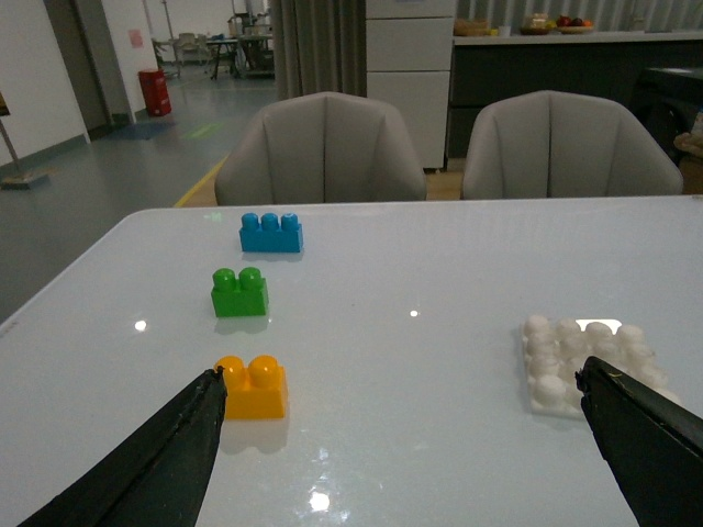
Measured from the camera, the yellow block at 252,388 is 39.4 cm away.
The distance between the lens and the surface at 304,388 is 44.6 cm.
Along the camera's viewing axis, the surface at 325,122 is 103.1 cm out.
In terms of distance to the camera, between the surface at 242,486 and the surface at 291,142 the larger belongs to the surface at 291,142.
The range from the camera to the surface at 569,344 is 46.8 cm.
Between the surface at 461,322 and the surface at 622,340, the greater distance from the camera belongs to the surface at 461,322.
